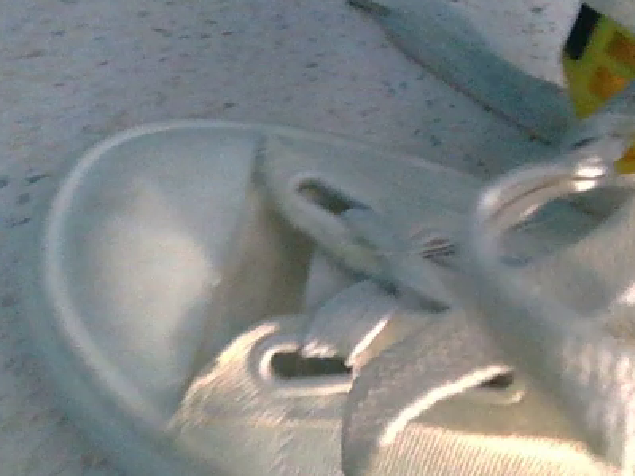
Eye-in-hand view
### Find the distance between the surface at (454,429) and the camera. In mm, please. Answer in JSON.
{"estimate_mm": 111}

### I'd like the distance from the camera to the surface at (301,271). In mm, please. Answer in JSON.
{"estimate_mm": 129}

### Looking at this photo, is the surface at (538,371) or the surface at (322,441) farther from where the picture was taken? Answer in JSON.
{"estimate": "surface at (322,441)"}

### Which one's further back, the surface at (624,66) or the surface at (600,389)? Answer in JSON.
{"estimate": "surface at (624,66)"}

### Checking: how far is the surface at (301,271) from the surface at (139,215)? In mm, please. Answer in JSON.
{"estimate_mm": 36}

